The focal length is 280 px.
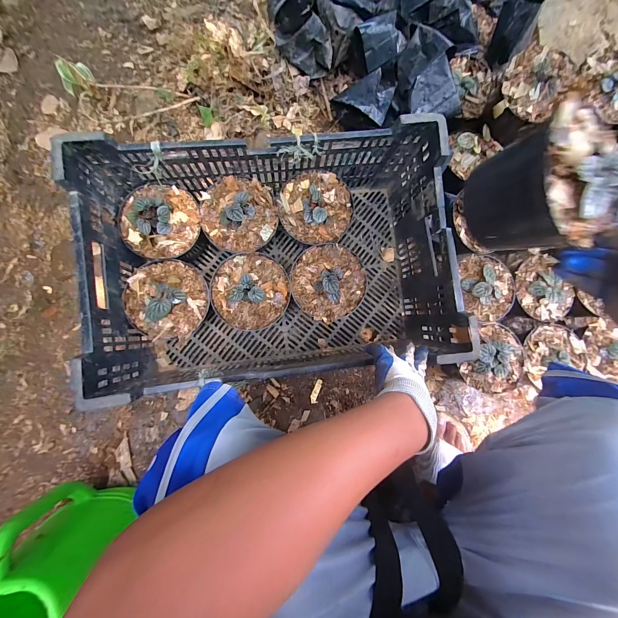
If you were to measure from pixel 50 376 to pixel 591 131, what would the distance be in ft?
3.089

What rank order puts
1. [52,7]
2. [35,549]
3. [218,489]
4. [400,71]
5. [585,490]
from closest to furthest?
1. [218,489]
2. [585,490]
3. [35,549]
4. [400,71]
5. [52,7]

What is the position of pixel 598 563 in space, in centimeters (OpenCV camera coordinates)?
(25.7, 22.6, 25.0)

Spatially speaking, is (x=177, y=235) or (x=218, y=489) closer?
(x=218, y=489)

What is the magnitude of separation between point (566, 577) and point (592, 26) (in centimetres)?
125.6

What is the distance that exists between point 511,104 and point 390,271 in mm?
382

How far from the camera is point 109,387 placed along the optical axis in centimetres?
43.5

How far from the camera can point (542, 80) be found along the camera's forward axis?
0.523m

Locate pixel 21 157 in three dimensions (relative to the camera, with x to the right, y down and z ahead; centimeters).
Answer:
(-70.7, -37.4, 69.2)

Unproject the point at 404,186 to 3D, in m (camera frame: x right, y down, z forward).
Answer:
(0.195, -0.250, 0.576)

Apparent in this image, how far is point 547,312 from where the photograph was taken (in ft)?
2.003

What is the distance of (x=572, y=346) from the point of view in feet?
1.957

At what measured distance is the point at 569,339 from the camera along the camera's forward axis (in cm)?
60.0

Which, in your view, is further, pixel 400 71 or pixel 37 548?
pixel 400 71

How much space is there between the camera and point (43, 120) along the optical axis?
0.688 meters

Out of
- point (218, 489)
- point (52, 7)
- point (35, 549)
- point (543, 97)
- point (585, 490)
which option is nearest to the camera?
point (218, 489)

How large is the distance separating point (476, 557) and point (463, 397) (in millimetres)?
404

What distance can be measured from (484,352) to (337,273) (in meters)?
0.336

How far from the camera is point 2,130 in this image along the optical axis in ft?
2.313

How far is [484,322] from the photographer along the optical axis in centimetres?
59.4

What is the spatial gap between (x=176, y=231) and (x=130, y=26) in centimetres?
68.9

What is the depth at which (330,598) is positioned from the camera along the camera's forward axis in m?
0.272

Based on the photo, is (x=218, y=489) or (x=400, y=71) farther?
(x=400, y=71)
